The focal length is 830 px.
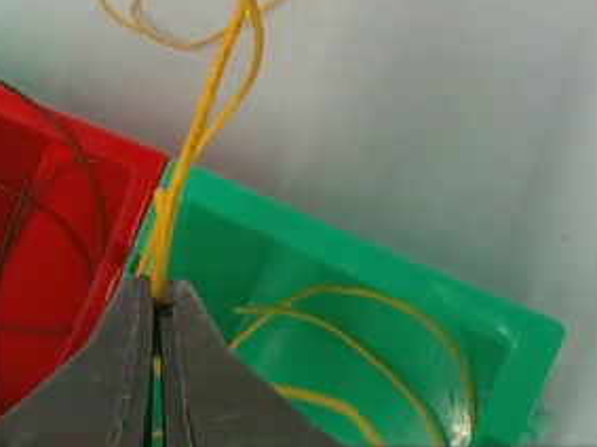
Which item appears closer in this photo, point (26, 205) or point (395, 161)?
point (395, 161)

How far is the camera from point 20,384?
0.349 m

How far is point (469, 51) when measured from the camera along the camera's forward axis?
0.999ft

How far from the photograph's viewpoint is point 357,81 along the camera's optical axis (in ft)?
1.044

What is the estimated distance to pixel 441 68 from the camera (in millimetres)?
307

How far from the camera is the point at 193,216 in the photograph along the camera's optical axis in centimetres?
26.5

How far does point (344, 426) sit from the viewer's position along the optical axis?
0.977 ft

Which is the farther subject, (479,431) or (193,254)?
(193,254)

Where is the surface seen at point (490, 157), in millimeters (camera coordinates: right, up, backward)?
(65, 23, -297)

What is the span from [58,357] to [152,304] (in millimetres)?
237

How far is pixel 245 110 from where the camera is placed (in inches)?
13.12

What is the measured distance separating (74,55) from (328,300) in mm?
167

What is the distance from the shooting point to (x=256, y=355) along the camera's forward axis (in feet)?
1.026

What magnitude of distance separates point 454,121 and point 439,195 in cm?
2.7

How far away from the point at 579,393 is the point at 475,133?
92 millimetres

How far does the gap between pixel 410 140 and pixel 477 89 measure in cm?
2.9

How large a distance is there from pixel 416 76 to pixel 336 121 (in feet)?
0.109

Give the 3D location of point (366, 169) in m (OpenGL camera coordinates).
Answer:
(0.024, 0.020, -0.312)

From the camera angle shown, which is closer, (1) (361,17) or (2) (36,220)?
(1) (361,17)

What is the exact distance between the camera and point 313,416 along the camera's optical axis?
0.991 feet

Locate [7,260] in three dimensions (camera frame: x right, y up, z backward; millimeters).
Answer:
(-132, -17, -360)

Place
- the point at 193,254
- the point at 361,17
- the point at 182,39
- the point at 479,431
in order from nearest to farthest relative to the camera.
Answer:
the point at 479,431
the point at 193,254
the point at 361,17
the point at 182,39

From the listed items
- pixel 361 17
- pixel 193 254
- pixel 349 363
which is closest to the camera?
pixel 193 254
